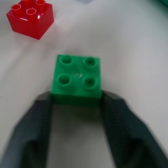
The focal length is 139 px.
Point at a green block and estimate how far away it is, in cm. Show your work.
Pixel: (77, 80)
Endpoints: (75, 105), (79, 56)
Apparent span = sqrt((79 - 75)^2 + (105 - 56)^2) = 49 px
Actual span ≈ 3.3 cm
Distance = focal length * actual span / apparent span = 139 * 3.3 / 49 = 9.4 cm
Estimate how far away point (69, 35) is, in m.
0.135
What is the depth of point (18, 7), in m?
0.123
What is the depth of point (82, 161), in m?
0.075
